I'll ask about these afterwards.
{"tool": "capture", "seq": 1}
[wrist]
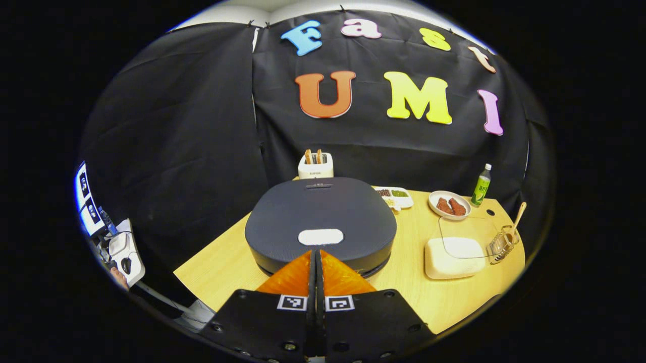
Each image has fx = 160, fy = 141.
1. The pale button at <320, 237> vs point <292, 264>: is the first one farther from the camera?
yes
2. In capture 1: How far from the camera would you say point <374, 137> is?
0.698 m
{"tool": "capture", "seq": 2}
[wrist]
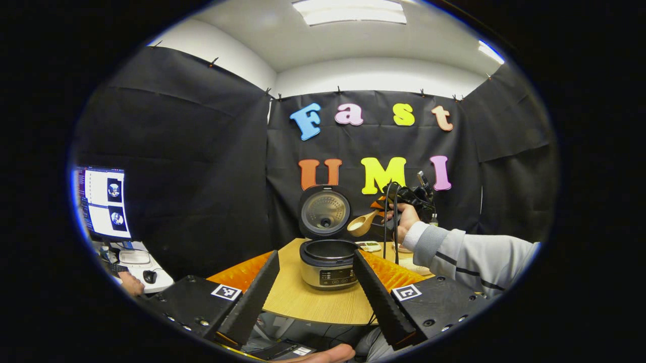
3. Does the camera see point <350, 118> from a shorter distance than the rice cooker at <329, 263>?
no
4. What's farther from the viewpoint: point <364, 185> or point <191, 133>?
point <364, 185>
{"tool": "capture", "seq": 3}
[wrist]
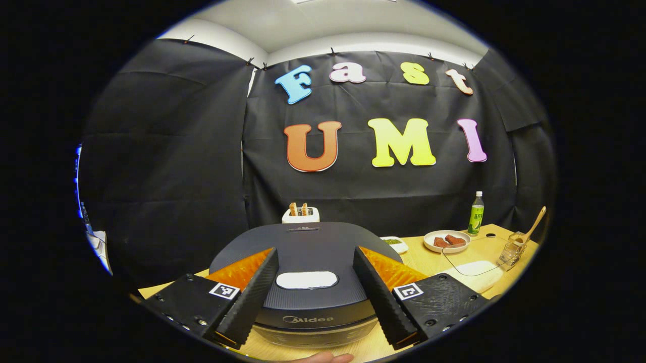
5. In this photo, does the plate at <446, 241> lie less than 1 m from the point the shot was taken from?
yes
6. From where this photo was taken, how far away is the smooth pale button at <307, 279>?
0.118 m
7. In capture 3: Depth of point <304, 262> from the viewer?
0.147 m
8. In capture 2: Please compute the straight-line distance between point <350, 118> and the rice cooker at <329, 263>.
1.126 m
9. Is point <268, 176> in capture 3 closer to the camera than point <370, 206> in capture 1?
no
